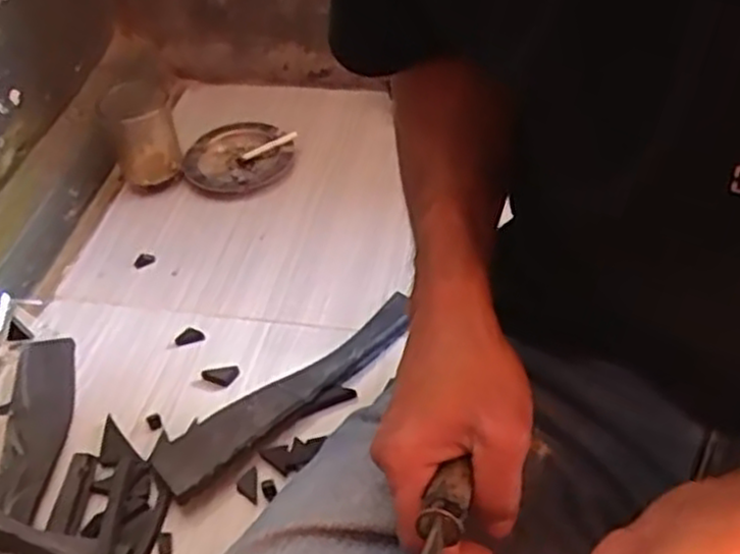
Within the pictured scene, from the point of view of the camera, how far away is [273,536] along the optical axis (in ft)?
1.266

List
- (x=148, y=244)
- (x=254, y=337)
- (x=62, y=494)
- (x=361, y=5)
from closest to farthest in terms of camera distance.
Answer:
1. (x=361, y=5)
2. (x=62, y=494)
3. (x=254, y=337)
4. (x=148, y=244)

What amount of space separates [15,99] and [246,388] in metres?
0.382

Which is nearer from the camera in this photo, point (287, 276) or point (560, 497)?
point (560, 497)

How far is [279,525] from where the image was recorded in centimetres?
39.1

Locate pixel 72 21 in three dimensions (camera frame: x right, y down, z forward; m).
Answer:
(-0.317, -0.272, 0.818)

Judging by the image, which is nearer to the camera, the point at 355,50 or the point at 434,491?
the point at 434,491

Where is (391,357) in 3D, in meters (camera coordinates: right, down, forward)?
(0.018, 0.067, 0.631)

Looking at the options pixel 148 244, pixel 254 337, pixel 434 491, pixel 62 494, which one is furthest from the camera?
pixel 148 244

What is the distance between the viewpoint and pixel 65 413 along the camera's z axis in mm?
605

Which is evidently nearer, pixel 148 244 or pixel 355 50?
pixel 355 50

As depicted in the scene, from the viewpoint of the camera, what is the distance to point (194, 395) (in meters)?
0.618

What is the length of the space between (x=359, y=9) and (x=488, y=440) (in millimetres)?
214

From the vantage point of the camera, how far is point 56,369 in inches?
25.00

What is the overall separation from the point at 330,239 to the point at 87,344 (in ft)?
0.785

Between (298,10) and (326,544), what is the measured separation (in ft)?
2.110

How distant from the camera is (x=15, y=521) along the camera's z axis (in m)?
0.532

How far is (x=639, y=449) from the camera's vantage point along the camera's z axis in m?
0.397

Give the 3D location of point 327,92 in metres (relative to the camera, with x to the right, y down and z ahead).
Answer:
(-0.050, -0.218, 0.903)

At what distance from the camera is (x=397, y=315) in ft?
2.119

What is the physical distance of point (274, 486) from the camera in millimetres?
556

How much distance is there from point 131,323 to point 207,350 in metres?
0.080

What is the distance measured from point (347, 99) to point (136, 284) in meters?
0.338
